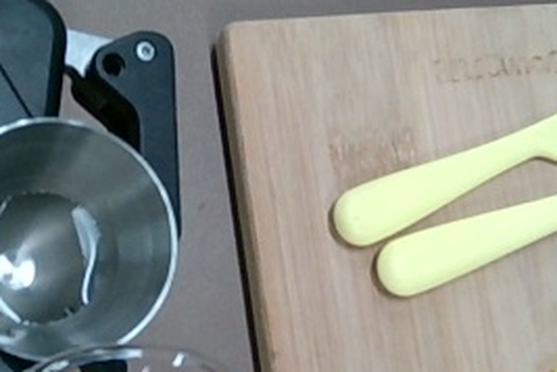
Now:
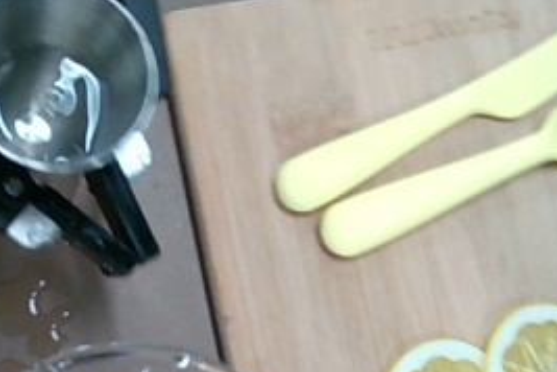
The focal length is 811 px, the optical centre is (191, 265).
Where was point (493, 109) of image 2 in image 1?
[554, 153]
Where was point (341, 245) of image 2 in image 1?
[395, 284]
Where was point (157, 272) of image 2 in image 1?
[198, 298]
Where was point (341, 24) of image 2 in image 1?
[407, 51]
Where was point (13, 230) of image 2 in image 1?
moved
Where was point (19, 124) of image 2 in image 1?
moved
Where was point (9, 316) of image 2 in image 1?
hidden
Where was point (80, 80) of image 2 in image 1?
moved
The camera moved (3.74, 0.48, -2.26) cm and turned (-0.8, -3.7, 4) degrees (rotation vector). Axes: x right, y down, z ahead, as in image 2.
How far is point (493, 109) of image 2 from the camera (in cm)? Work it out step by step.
Same point in image 1: (554, 153)
Lens distortion: small
Corrected for the turn = (554, 153) rotated by (0.8, 3.7, -4) degrees = (610, 110)
Parallax in x = 610 - 493 = 117 px
Pixels from centre = 610 - 191 = 419 px
Depth = (focal length × move right - pixels from centre × move ahead) / parallax = (811 × 3.74 - 419 × (-2.26)) / 117 = (3033.14 - (-946.94)) / 117 = 3980.08 / 117 = 34.0 cm
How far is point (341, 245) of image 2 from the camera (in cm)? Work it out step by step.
Same point in image 1: (395, 284)
Lens distortion: small
Corrected for the turn = (395, 284) rotated by (0.8, 3.7, -4) degrees = (452, 257)
Parallax in x = 452 - 341 = 111 px
Pixels from centre = 452 - 191 = 261 px
Depth = (focal length × move right - pixels from centre × move ahead) / parallax = (811 × 3.74 - 261 × (-2.26)) / 111 = (3033.14 - (-589.86)) / 111 = 3623 / 111 = 32.6 cm
